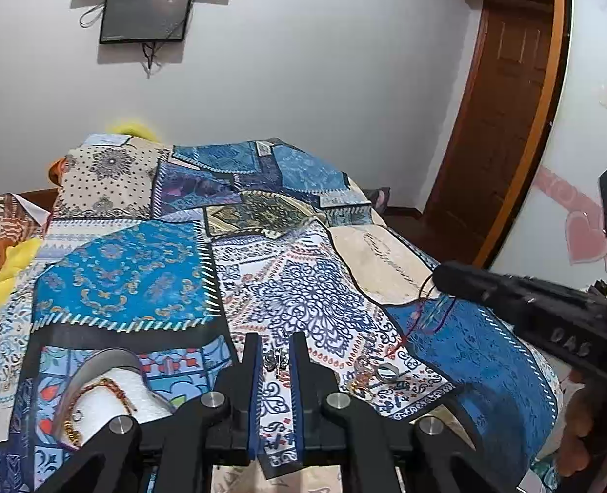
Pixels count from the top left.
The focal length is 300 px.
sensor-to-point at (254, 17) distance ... 45.1 in.
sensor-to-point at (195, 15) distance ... 40.6 in.
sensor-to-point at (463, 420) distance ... 7.1 in.
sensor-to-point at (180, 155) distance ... 28.1 in.
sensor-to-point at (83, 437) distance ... 5.4 in.
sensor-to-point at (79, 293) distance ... 10.0 in.
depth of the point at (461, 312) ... 14.2 in.
